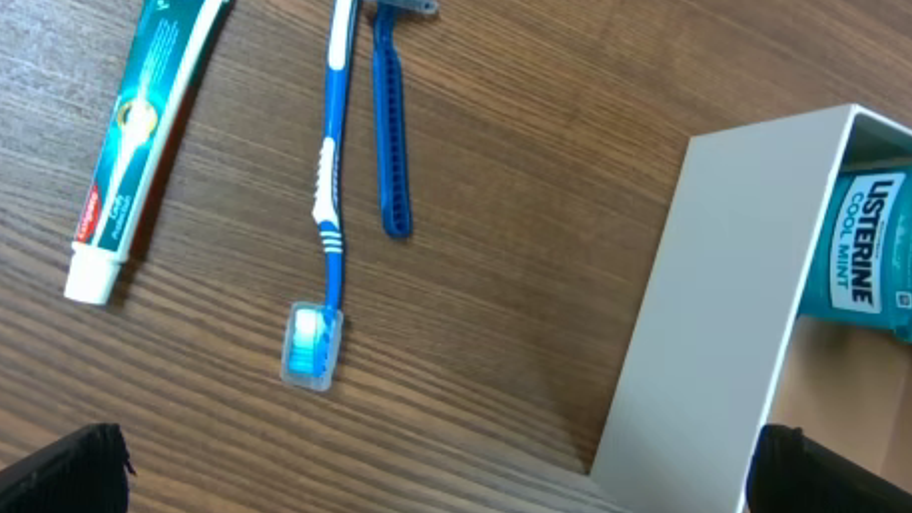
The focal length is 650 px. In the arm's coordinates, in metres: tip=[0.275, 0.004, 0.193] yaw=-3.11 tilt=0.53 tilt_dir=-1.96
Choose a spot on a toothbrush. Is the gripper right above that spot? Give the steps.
Toothbrush: at (314, 328)
Spot straight below the gripper: (333, 313)
Gap right in the image ~ -0.008 m
Gap up in the image ~ -0.006 m
Image right, in the arm's axes = (cos(yaw), sin(yaw)) = (cos(-3.11), sin(-3.11)) = (-1.000, -0.032)
Image up, in the arm's axes = (-sin(yaw), cos(yaw)) = (0.032, -1.000)
Move = gap right * image right + gap up * image up = -0.008 * (-1.000, -0.032) + (-0.006) * (0.032, -1.000) = (0.008, 0.006) m
New position = tip + move = (0.275, 0.004) + (0.008, 0.006) = (0.283, 0.010) m
Distance to move = sqrt(0.008**2 + 0.006**2) = 0.010 m
Lined up (within 0.02 m)? 0.010 < 0.02, so yes
